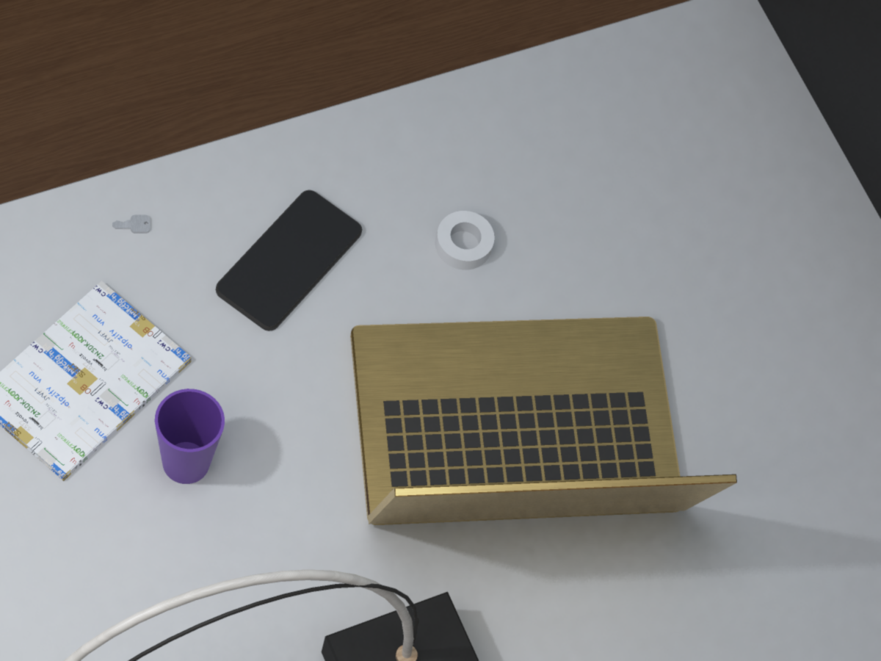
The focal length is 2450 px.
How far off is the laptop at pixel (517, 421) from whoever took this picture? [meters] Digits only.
2.42

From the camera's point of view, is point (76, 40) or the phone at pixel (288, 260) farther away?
point (76, 40)

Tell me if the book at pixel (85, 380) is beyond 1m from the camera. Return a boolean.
True

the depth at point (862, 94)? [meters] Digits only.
2.56

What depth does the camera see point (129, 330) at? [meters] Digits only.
2.42

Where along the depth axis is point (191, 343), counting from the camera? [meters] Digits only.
2.43

